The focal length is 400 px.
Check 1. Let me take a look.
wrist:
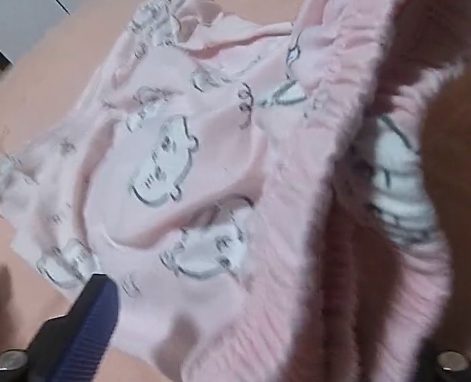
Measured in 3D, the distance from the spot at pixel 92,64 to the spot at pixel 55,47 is 414 millimeters.
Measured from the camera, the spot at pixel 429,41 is 75 millimeters away.
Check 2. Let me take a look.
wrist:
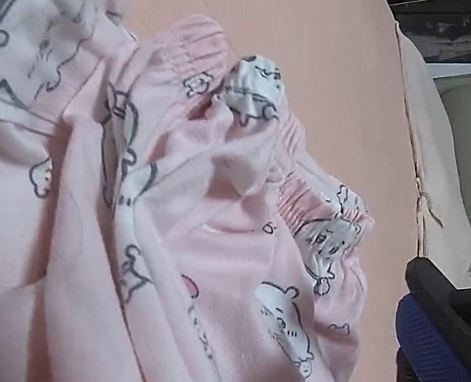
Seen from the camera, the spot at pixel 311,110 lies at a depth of 303 millimeters.
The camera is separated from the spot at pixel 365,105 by 488 millimeters.
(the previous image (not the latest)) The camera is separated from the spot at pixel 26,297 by 231 millimeters.
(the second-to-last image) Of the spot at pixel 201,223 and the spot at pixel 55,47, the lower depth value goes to the spot at pixel 201,223.
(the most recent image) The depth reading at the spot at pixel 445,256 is 742 millimeters.
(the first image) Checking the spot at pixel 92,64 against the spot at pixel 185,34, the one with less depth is the spot at pixel 185,34.
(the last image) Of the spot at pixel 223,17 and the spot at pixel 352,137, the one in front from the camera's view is the spot at pixel 223,17.
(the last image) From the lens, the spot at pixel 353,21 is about 547 millimeters away.
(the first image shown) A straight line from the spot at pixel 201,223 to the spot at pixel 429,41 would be 99 millimeters long.
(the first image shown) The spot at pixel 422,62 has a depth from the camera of 75 millimeters.
